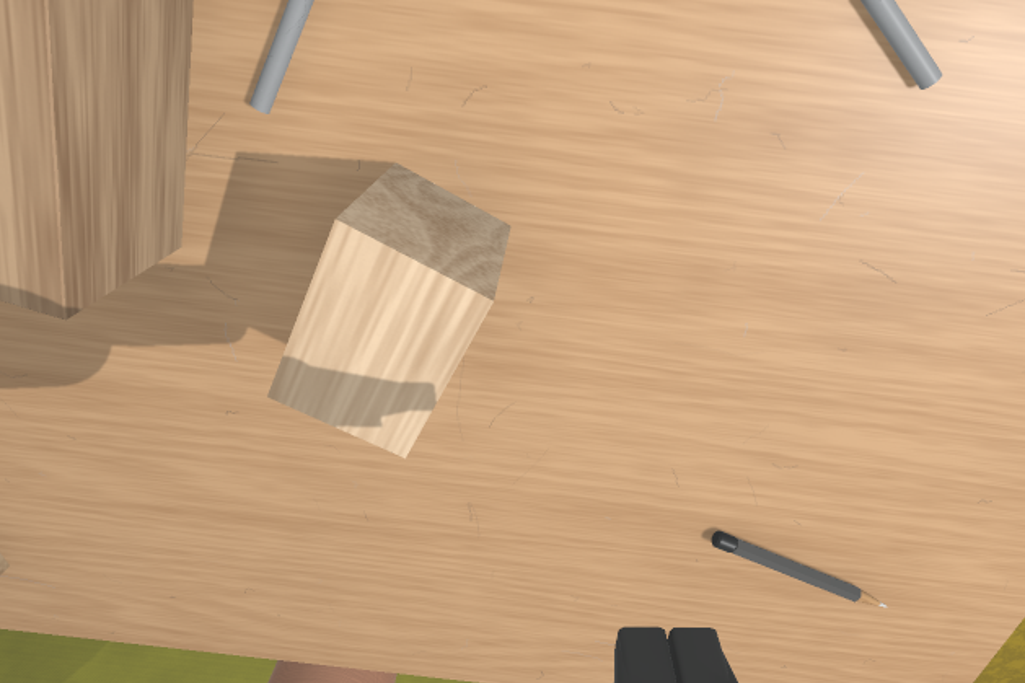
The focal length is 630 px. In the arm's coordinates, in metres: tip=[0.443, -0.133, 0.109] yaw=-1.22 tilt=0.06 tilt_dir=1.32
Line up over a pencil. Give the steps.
Pencil: pixel (791, 568)
Where the gripper would land: (610, 307)
Offset right in the image ≈ 0.091 m
Offset up in the image ≈ -0.123 m
Image right, in the arm's axes = (cos(yaw), sin(yaw)) = (cos(-1.22), sin(-1.22)) = (0.344, -0.939)
Image up, in the arm's axes = (-sin(yaw), cos(yaw)) = (0.939, 0.344)
Move = offset right × image right + offset up × image up = 0.091 × (0.344, -0.939) + (-0.123) × (0.939, 0.344) = (-0.084, -0.128) m
New position = tip + move = (0.443, -0.133) + (-0.084, -0.128) = (0.359, -0.261) m
Length of the move = √((-0.084)² + (-0.128)²) = 0.153 m
Lined up to begin with (within 0.02 m)? 0.153 ≥ 0.02, so no
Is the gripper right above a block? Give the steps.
Block: pixel (391, 310)
Where the gripper would land: (610, 307)
Offset right in the image ≈ -0.064 m
Offset up in the image ≈ 0.026 m
Image right, in the arm's axes = (cos(yaw), sin(yaw)) = (cos(-1.22), sin(-1.22)) = (0.344, -0.939)
Image up, in the arm's axes = (-sin(yaw), cos(yaw)) = (0.939, 0.344)
Move = offset right × image right + offset up × image up = -0.064 × (0.344, -0.939) + 0.026 × (0.939, 0.344) = (0.002, 0.069) m
New position = tip + move = (0.443, -0.133) + (0.002, 0.069) = (0.445, -0.064) m
Length of the move = √(0.002² + 0.069²) = 0.069 m
Lined up (within 0.02 m)? 0.069 ≥ 0.02, so no
